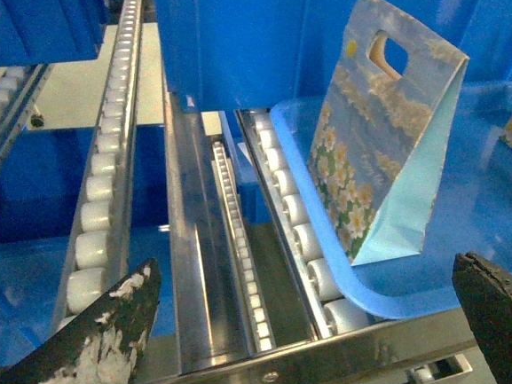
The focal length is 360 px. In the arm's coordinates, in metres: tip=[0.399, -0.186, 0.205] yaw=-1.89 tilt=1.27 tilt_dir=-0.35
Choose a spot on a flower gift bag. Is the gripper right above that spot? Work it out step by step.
Flower gift bag: pixel (379, 146)
Spot straight below the gripper: (282, 383)
Error right in the image ≈ 0.058 m
Error up in the image ≈ 0.117 m
Image right, in the arm's axes = (cos(yaw), sin(yaw)) = (cos(-1.89), sin(-1.89)) = (-0.314, -0.949)
Image up, in the arm's axes = (-sin(yaw), cos(yaw)) = (0.949, -0.314)
Move = error right × image right + error up × image up = 0.058 × (-0.314, -0.949) + 0.117 × (0.949, -0.314) = (0.093, -0.092) m
Target = tip + move = (0.399, -0.186) + (0.093, -0.092) = (0.492, -0.278) m
Distance to move = √(0.093² + (-0.092)²) = 0.131 m
Lined up (within 0.02 m)? 0.131 ≥ 0.02, so no
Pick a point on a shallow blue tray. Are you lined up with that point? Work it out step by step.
Shallow blue tray: pixel (495, 204)
Spot straight below the gripper: (282, 383)
Error right in the image ≈ 0.204 m
Error up in the image ≈ 0.156 m
Image right, in the arm's axes = (cos(yaw), sin(yaw)) = (cos(-1.89), sin(-1.89)) = (-0.314, -0.949)
Image up, in the arm's axes = (-sin(yaw), cos(yaw)) = (0.949, -0.314)
Move = error right × image right + error up × image up = 0.204 × (-0.314, -0.949) + 0.156 × (0.949, -0.314) = (0.084, -0.243) m
Target = tip + move = (0.399, -0.186) + (0.084, -0.243) = (0.483, -0.429) m
Distance to move = √(0.084² + (-0.243)²) = 0.257 m
Lined up (within 0.02 m)? 0.257 ≥ 0.02, so no
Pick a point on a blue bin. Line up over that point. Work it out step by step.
Blue bin: pixel (252, 35)
Spot straight below the gripper: (282, 383)
Error right in the image ≈ -0.027 m
Error up in the image ≈ 0.283 m
Image right, in the arm's axes = (cos(yaw), sin(yaw)) = (cos(-1.89), sin(-1.89)) = (-0.314, -0.949)
Image up, in the arm's axes = (-sin(yaw), cos(yaw)) = (0.949, -0.314)
Move = error right × image right + error up × image up = -0.027 × (-0.314, -0.949) + 0.283 × (0.949, -0.314) = (0.277, -0.063) m
Target = tip + move = (0.399, -0.186) + (0.277, -0.063) = (0.676, -0.249) m
Distance to move = √(0.277² + (-0.063)²) = 0.284 m
Lined up already (within 0.02 m)? 0.284 ≥ 0.02, so no
